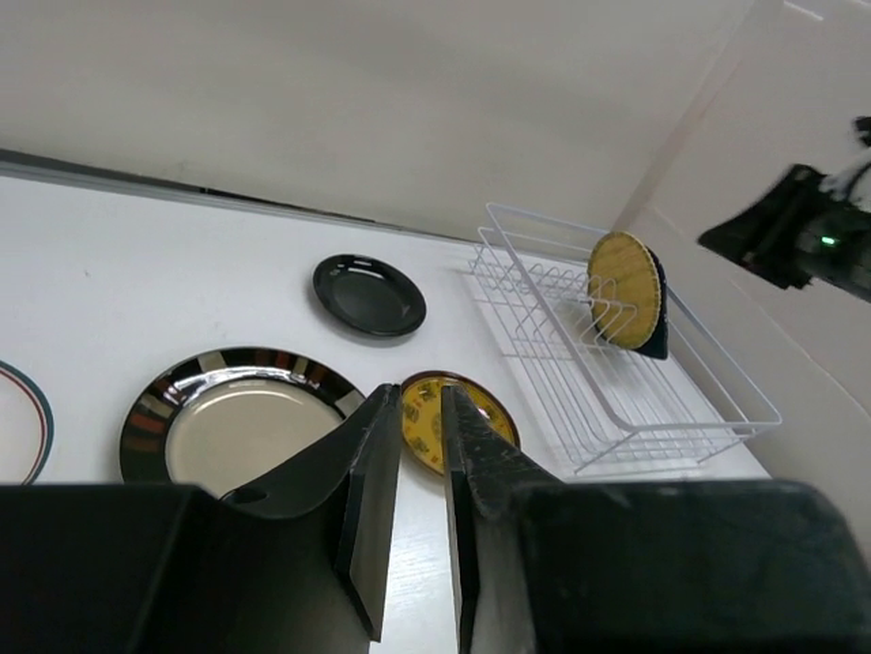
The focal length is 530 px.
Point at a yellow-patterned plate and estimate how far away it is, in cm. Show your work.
Location: (623, 282)
Edge pixels: (626, 233), (626, 348)
Span in the image = 348 - 233 = 115 px
Physical span ≈ 17.0 cm
Depth = focal length · physical span / span in the image = 530 · 17.0 / 115 = 78.3 cm
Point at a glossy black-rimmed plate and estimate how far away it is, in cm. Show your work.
Location: (364, 292)
Edge pixels: (315, 268), (422, 322)
Span in the image = √((422 - 315)² + (322 - 268)²) = 120 px
Physical span ≈ 15.0 cm
Depth = focal length · physical span / span in the image = 530 · 15.0 / 120 = 66.2 cm
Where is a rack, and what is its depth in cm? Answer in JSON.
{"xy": [640, 394], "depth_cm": 81.1}
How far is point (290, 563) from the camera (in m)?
0.051
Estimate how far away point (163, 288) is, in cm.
55.9
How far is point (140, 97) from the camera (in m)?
0.620
